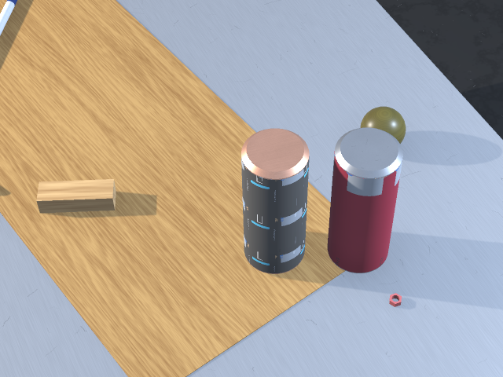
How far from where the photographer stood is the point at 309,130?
976mm

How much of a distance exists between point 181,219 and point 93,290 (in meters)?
0.105

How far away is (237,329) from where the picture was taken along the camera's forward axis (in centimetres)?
83.2

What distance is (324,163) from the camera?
37.34 inches

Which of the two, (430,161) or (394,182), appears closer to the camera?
(394,182)

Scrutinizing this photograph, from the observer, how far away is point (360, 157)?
0.773 meters

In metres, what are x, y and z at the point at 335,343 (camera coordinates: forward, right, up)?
(0.823, 0.069, -0.127)

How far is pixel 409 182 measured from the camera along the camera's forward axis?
93.2 centimetres

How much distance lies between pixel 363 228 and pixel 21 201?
1.055 ft

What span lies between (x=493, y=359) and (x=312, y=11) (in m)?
0.450

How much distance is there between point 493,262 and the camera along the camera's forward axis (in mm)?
873

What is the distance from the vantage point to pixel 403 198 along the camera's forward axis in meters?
0.920

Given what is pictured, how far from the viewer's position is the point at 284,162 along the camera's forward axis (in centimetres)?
77.0

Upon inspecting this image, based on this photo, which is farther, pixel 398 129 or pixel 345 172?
pixel 398 129

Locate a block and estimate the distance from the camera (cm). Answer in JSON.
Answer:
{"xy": [76, 195], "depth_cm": 90.3}

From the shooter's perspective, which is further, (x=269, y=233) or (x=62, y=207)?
(x=62, y=207)

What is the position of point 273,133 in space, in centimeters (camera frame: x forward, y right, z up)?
(79.0, 1.8, 4.3)
